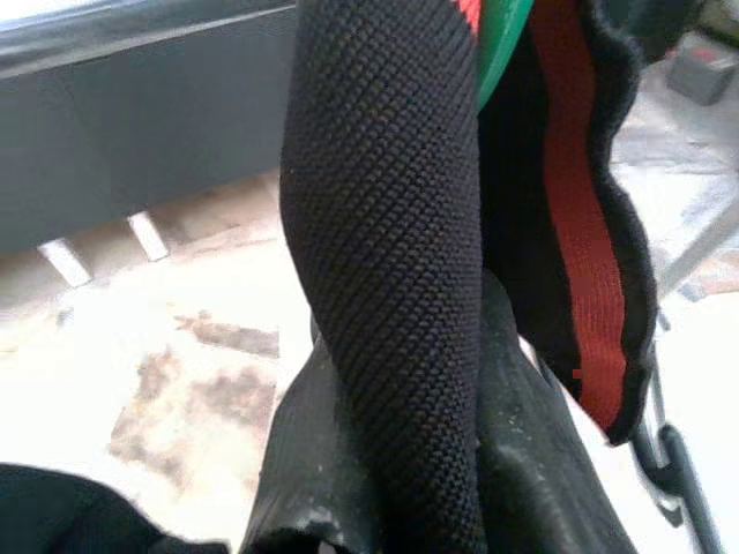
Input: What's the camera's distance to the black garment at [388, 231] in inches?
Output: ~2.1 inches
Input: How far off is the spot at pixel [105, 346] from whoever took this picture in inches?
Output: ~38.0 inches
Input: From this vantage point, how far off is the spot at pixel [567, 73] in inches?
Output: ~2.6 inches
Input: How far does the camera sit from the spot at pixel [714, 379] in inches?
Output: ~34.4 inches
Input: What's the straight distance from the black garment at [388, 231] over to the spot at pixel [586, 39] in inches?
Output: ~1.5 inches
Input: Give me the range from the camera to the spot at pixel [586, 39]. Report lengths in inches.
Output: ~2.4 inches
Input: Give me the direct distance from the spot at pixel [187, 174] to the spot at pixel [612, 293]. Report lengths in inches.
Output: ~37.5 inches
